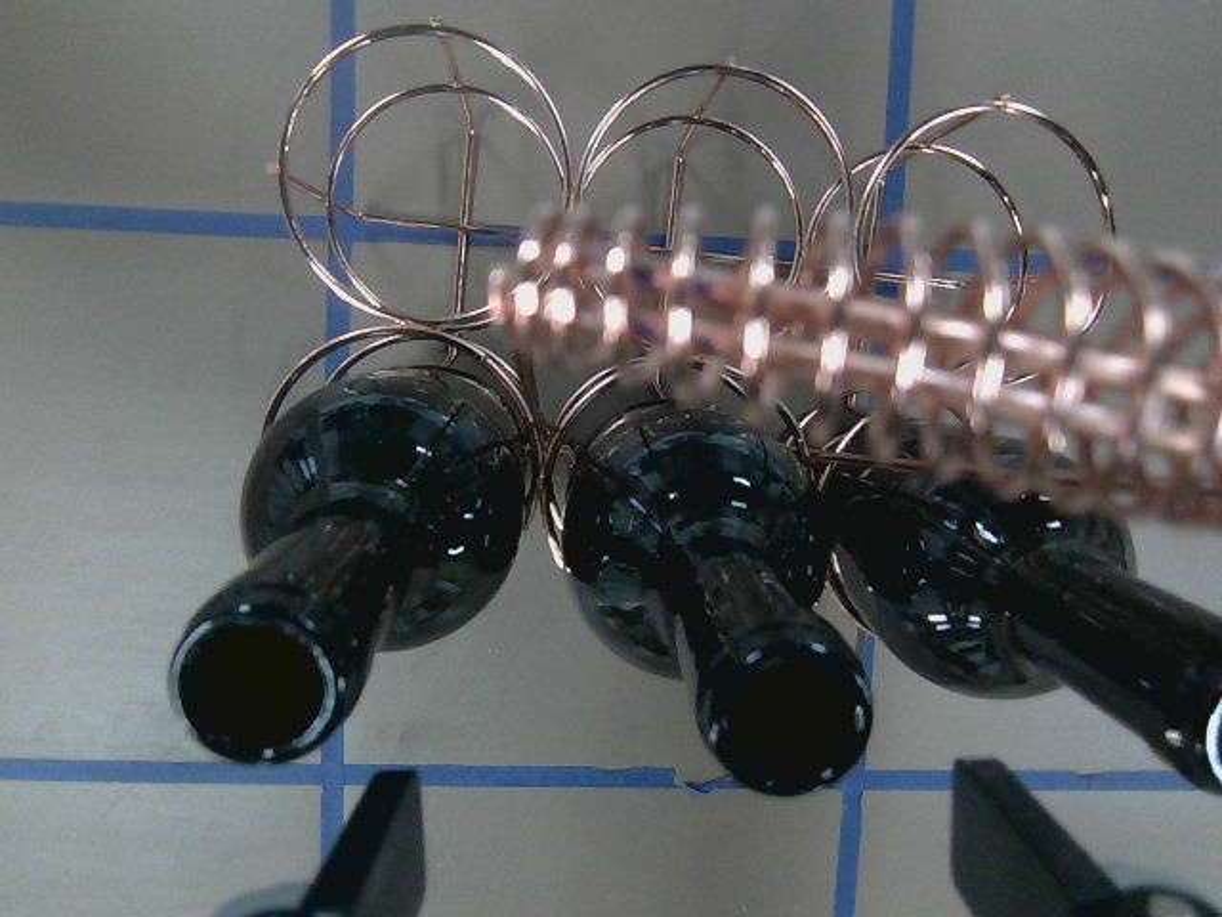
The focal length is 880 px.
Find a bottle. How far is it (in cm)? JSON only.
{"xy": [384, 495], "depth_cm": 19.0}
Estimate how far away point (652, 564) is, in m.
0.214
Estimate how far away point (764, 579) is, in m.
0.169
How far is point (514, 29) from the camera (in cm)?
36.6
